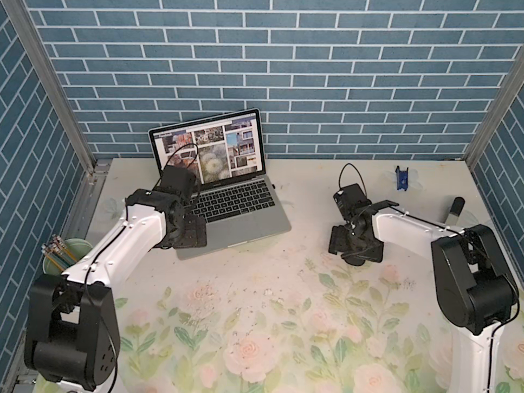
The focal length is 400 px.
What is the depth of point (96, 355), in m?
0.46
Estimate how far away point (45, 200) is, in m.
1.03
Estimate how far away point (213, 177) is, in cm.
114.5
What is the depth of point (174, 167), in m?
0.74
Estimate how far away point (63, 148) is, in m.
1.13
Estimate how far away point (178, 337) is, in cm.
88.9
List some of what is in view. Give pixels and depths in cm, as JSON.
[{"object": "blue binder clip", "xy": [402, 176], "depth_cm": 117.4}]
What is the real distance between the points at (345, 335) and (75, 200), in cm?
86.2
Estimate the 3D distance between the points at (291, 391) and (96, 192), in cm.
78.5
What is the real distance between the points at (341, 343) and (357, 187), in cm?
34.5
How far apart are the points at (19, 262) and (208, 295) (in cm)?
43.8
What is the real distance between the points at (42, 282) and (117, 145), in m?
0.82
